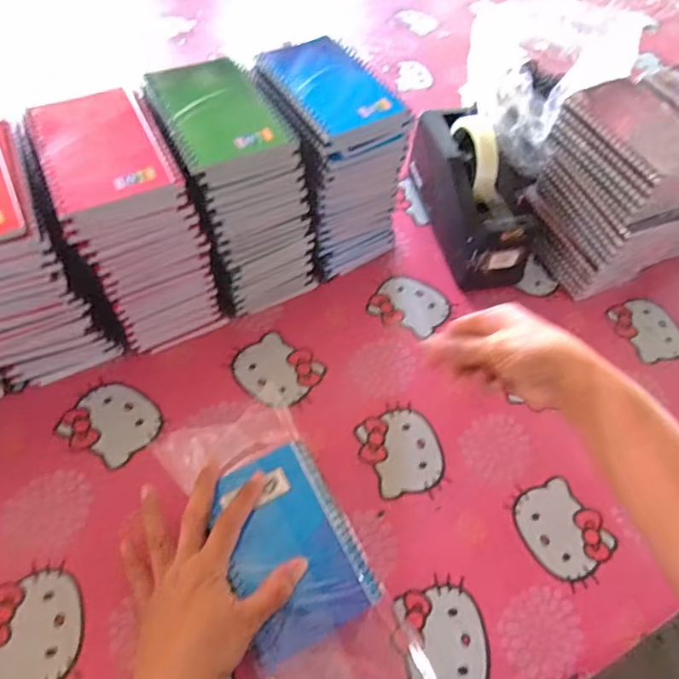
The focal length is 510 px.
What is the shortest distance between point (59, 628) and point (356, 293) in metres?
0.394

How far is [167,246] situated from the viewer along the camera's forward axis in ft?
1.393

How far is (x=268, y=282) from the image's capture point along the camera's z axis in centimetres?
51.8

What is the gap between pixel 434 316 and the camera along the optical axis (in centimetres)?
55.3

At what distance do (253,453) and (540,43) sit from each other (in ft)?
1.927

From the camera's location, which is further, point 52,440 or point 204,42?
point 204,42

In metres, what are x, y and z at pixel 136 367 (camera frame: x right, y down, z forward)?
(-0.197, 0.027, 0.497)

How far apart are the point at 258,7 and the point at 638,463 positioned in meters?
0.931

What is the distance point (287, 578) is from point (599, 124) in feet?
1.545

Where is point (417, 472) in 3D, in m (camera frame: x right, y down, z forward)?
(0.070, 0.120, 0.462)

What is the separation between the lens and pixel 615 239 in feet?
1.633

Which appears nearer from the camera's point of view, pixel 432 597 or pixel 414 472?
pixel 432 597

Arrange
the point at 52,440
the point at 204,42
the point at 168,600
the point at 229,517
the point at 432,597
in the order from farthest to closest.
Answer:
the point at 204,42 → the point at 52,440 → the point at 432,597 → the point at 229,517 → the point at 168,600

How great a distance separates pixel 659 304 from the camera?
57.9 cm

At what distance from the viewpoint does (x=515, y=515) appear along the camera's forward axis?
44.9 centimetres

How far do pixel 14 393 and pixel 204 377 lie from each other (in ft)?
0.563

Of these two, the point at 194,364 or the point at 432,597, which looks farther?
the point at 194,364

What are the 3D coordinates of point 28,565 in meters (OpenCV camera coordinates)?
(-0.243, 0.177, 0.400)

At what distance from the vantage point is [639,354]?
0.549 metres

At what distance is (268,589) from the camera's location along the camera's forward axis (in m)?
0.340

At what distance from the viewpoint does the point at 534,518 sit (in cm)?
44.9

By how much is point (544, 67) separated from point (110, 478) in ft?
2.340

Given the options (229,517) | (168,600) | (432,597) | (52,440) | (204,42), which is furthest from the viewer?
(204,42)
